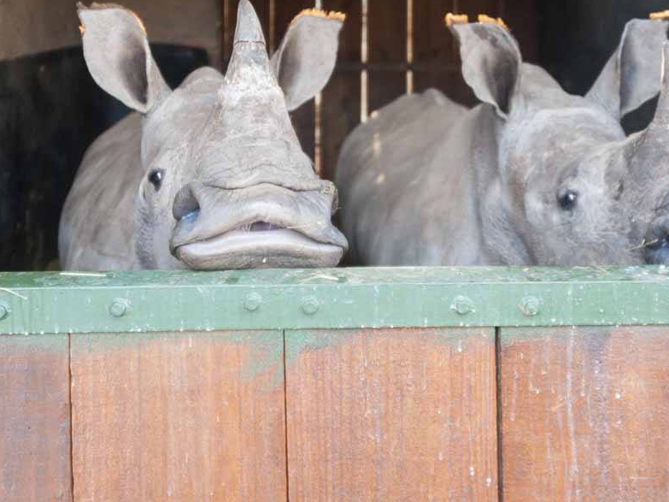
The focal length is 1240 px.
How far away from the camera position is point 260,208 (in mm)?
2607

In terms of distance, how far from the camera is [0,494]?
2109 mm

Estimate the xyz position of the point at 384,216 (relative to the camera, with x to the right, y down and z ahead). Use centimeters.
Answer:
(19, -13, 477)

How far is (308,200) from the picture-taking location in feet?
8.90

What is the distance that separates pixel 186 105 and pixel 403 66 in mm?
5981

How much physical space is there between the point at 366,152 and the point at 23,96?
1676 millimetres

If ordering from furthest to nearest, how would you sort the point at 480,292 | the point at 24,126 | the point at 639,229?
the point at 24,126
the point at 639,229
the point at 480,292

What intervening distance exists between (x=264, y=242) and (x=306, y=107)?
7167mm

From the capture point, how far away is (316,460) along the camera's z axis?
211cm

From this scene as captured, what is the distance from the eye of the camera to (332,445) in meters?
2.11

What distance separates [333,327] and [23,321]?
0.51 m

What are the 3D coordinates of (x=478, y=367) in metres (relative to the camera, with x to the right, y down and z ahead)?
(0.24, 0.20, 2.09)

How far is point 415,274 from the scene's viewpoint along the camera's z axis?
7.02 ft

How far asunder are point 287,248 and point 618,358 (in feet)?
2.62

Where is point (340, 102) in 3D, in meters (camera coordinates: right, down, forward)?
(0.05, -1.17, 9.76)

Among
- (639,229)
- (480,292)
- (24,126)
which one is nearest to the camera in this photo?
(480,292)

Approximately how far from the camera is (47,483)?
211 cm

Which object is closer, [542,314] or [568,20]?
[542,314]

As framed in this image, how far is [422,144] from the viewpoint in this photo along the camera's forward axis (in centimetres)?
519

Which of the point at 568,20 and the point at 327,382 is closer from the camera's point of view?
the point at 327,382

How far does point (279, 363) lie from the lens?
2.10 metres

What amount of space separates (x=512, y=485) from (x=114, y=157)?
11.1 ft

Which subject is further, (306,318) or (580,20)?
(580,20)
